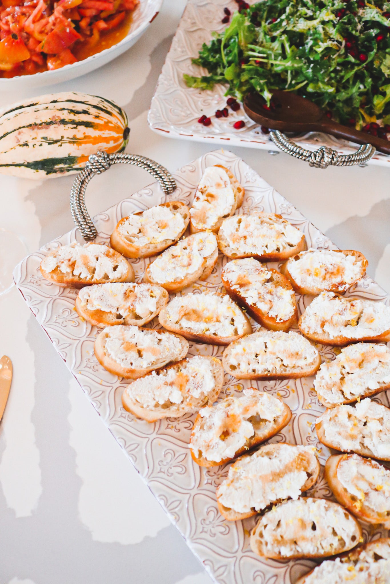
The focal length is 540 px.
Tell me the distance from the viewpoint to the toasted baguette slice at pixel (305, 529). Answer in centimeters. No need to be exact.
40 cm

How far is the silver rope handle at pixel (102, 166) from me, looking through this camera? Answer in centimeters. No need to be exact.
54 cm

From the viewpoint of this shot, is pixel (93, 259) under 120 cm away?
yes

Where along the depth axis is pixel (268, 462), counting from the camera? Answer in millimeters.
417 mm

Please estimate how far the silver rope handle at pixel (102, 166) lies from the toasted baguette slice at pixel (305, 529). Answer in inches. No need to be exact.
15 in

